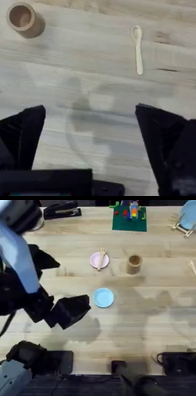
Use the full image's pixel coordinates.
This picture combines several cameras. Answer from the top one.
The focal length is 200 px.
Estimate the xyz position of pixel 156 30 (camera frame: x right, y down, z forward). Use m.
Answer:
(0.134, -0.155, 0.463)

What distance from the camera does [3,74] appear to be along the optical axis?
44.3 cm

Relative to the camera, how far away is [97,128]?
1.521ft

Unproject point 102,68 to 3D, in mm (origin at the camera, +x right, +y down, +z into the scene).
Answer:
(10, -67, 458)

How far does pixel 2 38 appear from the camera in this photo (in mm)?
439

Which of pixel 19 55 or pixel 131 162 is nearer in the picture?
pixel 19 55

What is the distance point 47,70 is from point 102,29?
15.7cm

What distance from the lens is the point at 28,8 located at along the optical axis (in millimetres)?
386

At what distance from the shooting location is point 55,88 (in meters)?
0.453

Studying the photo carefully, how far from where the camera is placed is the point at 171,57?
0.468m

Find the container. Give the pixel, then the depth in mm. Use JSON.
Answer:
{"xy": [23, 19], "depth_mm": 423}

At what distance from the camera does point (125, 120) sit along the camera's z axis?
467 millimetres

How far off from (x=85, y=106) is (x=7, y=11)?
0.255 metres

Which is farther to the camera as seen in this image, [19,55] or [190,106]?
[190,106]

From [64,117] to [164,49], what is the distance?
0.914 feet

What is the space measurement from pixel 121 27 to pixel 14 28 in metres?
0.231

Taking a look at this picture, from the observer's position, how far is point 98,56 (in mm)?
456
